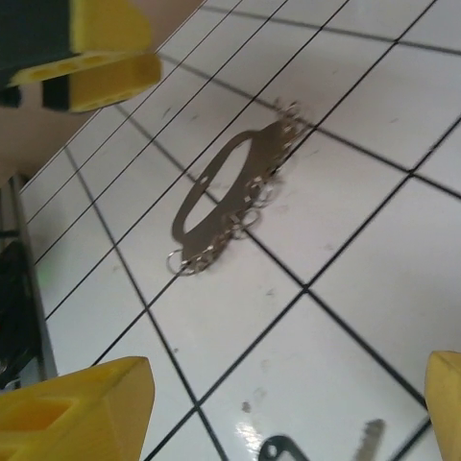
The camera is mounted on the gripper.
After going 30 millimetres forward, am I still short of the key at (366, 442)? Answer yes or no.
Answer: yes
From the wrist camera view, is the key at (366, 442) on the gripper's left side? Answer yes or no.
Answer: no
